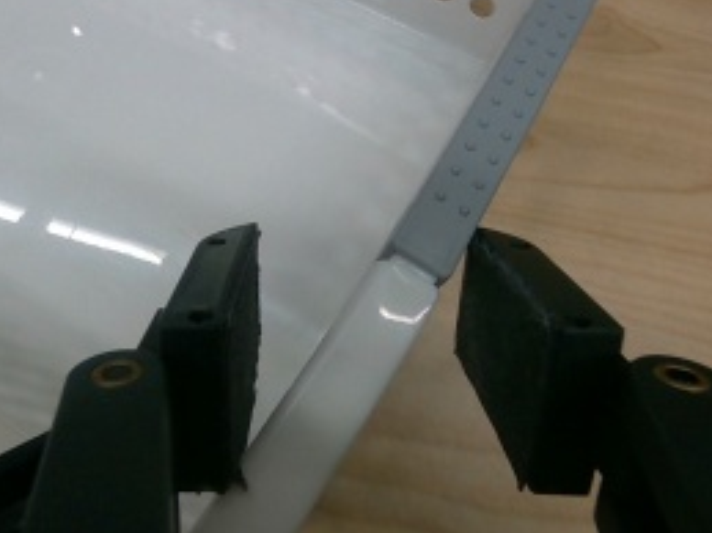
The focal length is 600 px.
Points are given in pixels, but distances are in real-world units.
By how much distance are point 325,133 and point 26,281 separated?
109mm

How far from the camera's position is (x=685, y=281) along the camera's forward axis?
0.651ft

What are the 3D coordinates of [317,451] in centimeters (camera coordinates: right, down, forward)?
(-0.5, 2.5, 8.1)

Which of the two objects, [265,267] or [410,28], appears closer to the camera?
[265,267]

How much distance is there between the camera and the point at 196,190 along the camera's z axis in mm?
192

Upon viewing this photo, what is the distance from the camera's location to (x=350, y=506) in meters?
0.15

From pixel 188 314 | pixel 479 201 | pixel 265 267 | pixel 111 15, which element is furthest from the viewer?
pixel 111 15

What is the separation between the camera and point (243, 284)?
8.6cm

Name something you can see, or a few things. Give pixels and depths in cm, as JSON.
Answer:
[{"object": "basket", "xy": [325, 375], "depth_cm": 8.6}]

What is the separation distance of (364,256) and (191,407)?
0.12 meters

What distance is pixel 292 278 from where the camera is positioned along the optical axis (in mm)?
182

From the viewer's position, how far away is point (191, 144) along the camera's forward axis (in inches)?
7.84

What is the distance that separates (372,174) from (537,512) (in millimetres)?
111

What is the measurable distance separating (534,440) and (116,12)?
21.7cm

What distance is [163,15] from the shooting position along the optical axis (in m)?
0.22

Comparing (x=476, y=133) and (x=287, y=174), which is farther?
(x=287, y=174)

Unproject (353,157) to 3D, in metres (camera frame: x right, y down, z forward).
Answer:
(-0.001, -0.037, 0.204)

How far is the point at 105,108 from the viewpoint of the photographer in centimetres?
20.0
